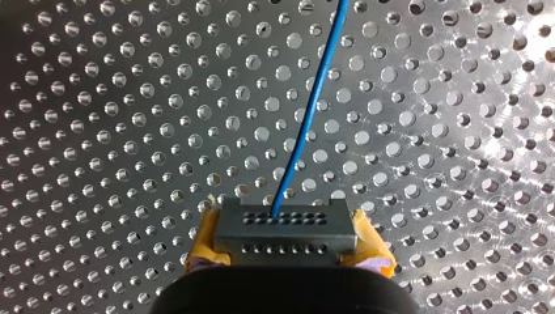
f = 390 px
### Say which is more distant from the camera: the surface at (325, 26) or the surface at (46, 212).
the surface at (46, 212)

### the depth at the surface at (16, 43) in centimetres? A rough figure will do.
about 26 centimetres

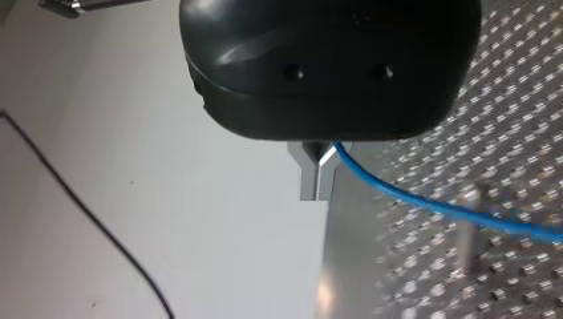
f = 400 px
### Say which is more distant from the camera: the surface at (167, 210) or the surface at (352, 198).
the surface at (167, 210)

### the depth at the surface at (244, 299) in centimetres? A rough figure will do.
about 36 centimetres

